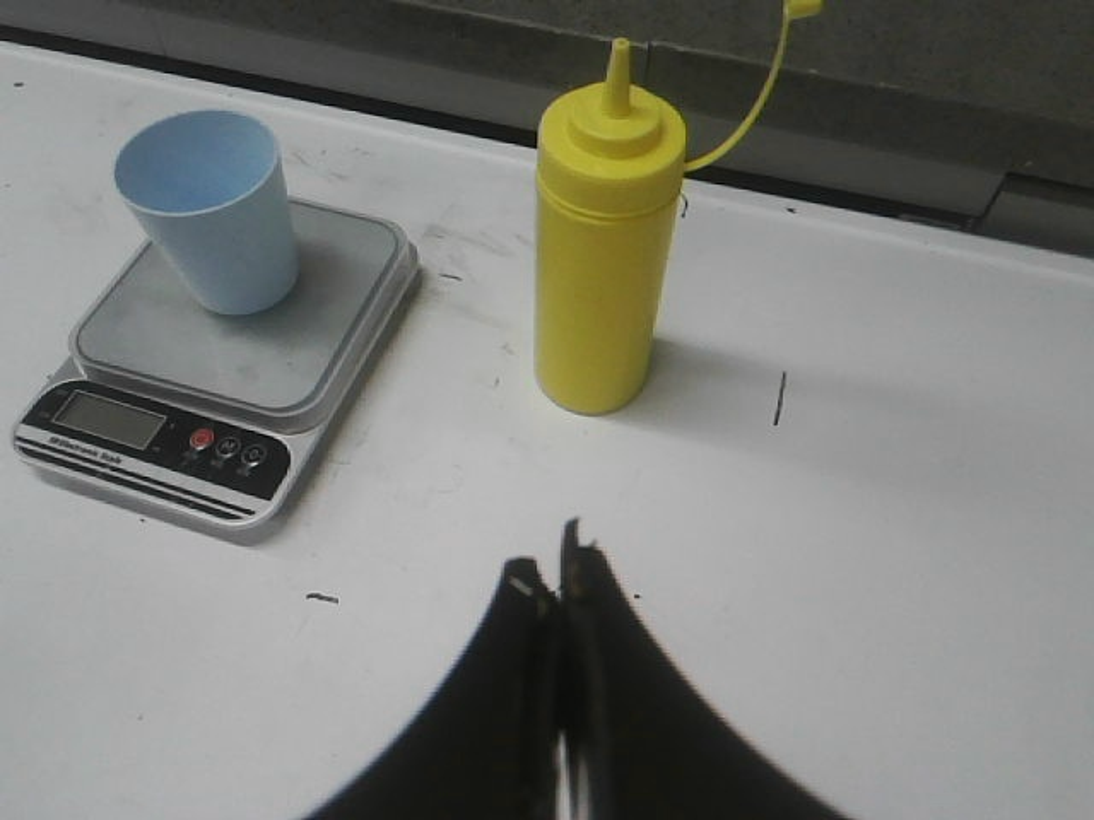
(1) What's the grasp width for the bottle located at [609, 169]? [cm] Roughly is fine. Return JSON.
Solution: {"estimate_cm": 6}
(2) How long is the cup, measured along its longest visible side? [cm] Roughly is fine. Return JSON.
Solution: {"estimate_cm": 10}
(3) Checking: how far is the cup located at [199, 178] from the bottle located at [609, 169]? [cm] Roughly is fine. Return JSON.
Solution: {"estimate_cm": 22}
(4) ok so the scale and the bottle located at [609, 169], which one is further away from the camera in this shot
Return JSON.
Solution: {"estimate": "scale"}
